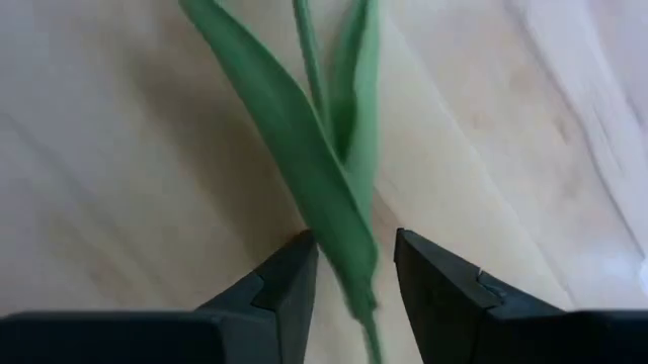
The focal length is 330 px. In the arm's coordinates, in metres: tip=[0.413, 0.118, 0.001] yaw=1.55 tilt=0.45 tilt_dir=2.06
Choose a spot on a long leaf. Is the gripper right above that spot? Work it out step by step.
Long leaf: pixel (344, 228)
Going straight down, the gripper lands at: (349, 237)
Gap right in the image ≈ -0.001 m
Gap up in the image ≈ 0.004 m
Image right, in the arm's axes = (cos(yaw), sin(yaw)) = (cos(1.55), sin(1.55)) = (0.021, 1.000)
Image up, in the arm's axes = (-sin(yaw), cos(yaw)) = (-1.000, 0.021)
Move = gap right * image right + gap up * image up = -0.001 * (0.021, 1.000) + 0.004 * (-1.000, 0.021) = (-0.004, -0.001) m
Target = tip + move = (0.413, 0.118) + (-0.004, -0.001) = (0.409, 0.117) m
Distance to move = sqrt((-0.004)^2 + (-0.001)^2) = 0.004 m
Lined up (within 0.02 m)? 0.004 < 0.02, so yes
